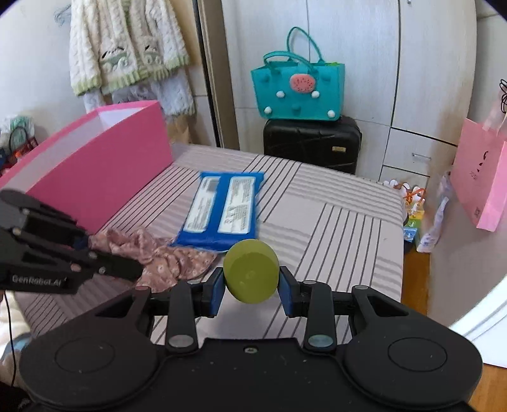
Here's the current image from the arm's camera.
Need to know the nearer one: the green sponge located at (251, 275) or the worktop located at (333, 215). The green sponge
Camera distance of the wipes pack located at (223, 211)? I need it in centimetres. 25.5 centimetres
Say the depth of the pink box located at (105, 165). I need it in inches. 10.1 inches
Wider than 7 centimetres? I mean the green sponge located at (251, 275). No
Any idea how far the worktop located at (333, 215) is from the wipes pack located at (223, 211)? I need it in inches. 4.9 inches
